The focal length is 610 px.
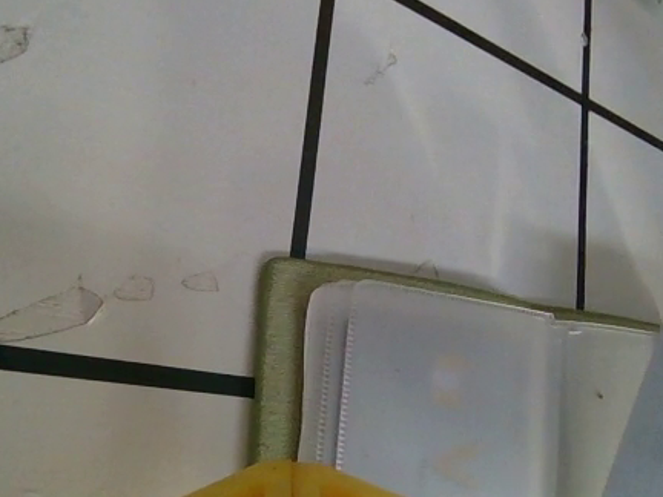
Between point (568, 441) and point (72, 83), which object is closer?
point (72, 83)

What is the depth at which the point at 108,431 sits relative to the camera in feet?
0.327

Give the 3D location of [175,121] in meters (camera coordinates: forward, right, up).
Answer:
(0.115, -0.030, 0.024)

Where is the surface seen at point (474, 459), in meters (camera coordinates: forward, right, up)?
(0.133, 0.031, -0.046)

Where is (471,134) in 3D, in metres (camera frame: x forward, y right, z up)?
(0.166, 0.037, 0.030)

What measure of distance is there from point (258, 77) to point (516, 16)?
0.309 feet

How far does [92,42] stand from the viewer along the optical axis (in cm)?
10.7

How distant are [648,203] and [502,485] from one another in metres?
0.124

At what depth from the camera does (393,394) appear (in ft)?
0.405

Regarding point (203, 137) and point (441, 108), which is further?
point (441, 108)

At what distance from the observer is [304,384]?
0.378 ft

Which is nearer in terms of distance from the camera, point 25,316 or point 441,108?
point 25,316

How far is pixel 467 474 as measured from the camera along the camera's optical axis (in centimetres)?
13.2

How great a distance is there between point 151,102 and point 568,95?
0.136 meters

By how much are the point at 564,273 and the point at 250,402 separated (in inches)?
4.25

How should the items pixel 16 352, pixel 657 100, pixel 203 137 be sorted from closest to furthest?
pixel 16 352
pixel 203 137
pixel 657 100

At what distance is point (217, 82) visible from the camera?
0.398 ft

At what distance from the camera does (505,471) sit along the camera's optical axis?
0.455ft

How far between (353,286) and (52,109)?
0.214ft

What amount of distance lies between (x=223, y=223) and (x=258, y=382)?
0.032m

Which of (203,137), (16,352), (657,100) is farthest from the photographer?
(657,100)

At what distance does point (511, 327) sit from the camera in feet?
0.481

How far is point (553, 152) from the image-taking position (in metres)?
0.186
